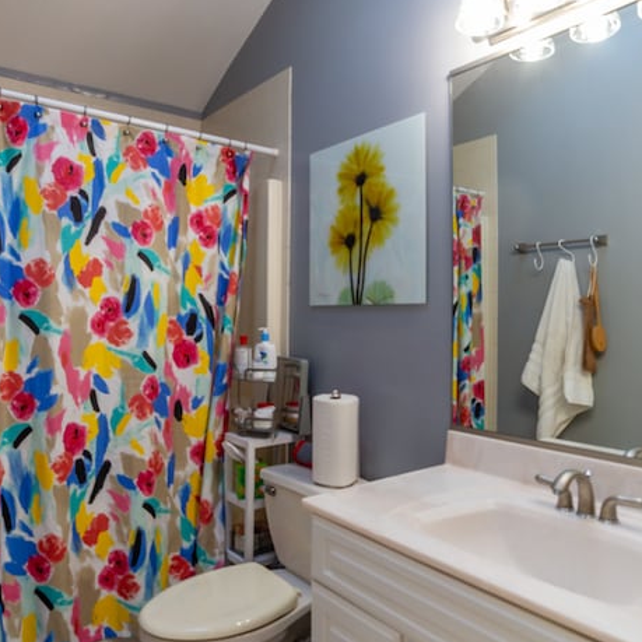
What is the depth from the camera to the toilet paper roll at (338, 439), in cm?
168.5
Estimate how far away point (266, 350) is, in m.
2.11
